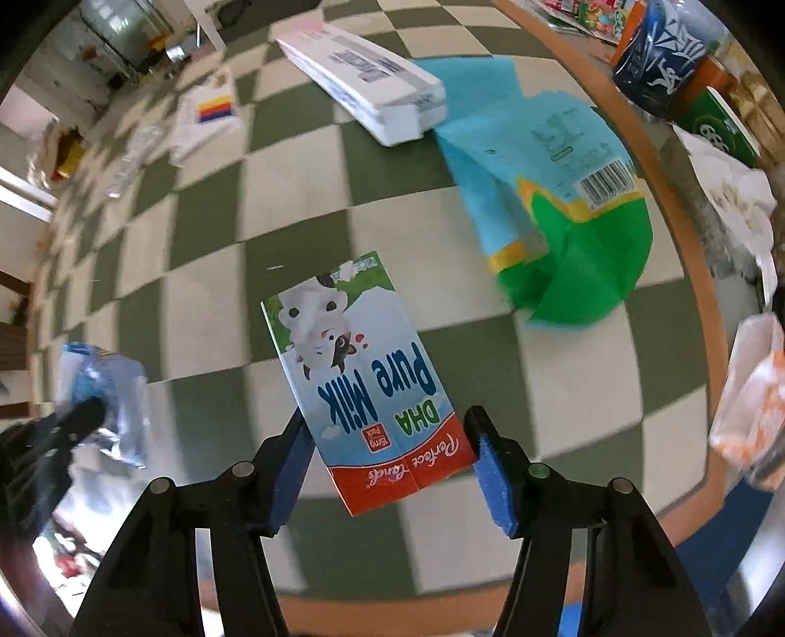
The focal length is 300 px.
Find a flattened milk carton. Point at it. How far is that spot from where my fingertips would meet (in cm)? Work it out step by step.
Where the fingertips would meet: pixel (390, 419), depth ≈ 12.9 cm
Flattened milk carton: pixel (363, 373), depth ≈ 10.7 cm
Ahead = object depth - fingertip depth = 10.7 - 12.9 = -2.2 cm
Right of the fingertips ≈ -0.9 cm
Down from the fingertips ≈ -2.3 cm
Straight-line distance = √(ahead² + right² + down²) = √((-2.2)² + (-0.9)² + (-2.3)²) = 3.3 cm
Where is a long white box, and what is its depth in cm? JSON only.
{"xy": [363, 84], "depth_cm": 14.3}
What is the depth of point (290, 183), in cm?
17.5
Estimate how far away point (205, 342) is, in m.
0.166
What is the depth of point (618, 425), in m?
0.128
